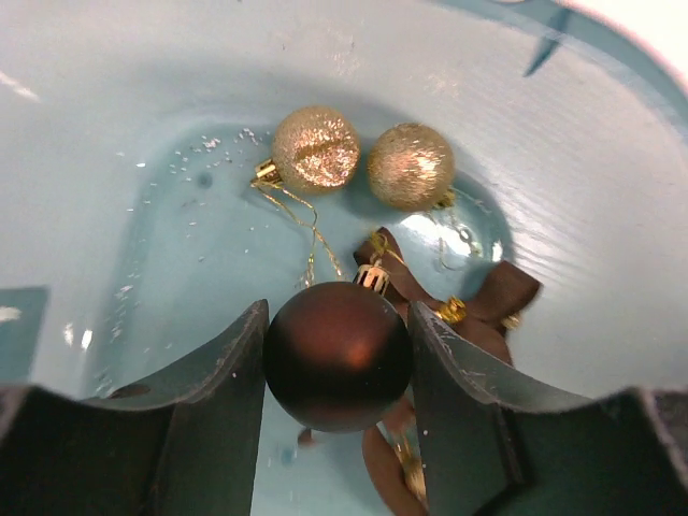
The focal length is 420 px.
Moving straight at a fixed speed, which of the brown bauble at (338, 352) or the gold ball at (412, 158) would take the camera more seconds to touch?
the gold ball
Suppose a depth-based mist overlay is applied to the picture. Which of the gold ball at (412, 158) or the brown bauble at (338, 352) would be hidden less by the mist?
the brown bauble
